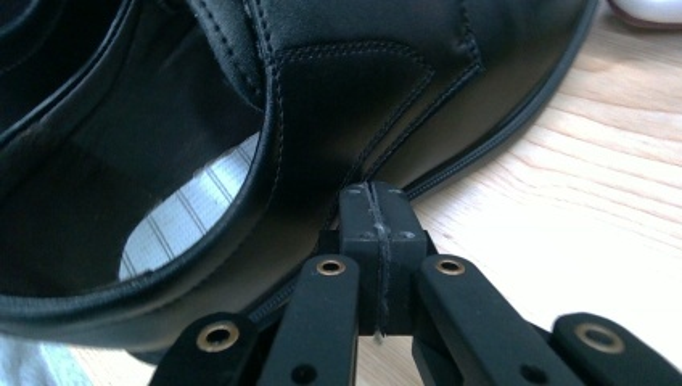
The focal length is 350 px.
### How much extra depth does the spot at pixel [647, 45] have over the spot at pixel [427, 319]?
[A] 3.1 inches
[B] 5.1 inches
A

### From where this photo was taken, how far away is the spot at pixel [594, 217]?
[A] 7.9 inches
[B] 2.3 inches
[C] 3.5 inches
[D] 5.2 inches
D

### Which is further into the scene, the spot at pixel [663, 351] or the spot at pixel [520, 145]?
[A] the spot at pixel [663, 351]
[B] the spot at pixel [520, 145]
B

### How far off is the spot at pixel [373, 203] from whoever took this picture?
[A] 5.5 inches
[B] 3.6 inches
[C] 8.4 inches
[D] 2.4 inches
B

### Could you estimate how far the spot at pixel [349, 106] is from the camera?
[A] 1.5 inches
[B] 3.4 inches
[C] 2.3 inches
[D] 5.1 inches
B

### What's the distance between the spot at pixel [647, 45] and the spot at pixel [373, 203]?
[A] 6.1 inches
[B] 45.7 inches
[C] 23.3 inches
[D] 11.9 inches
A

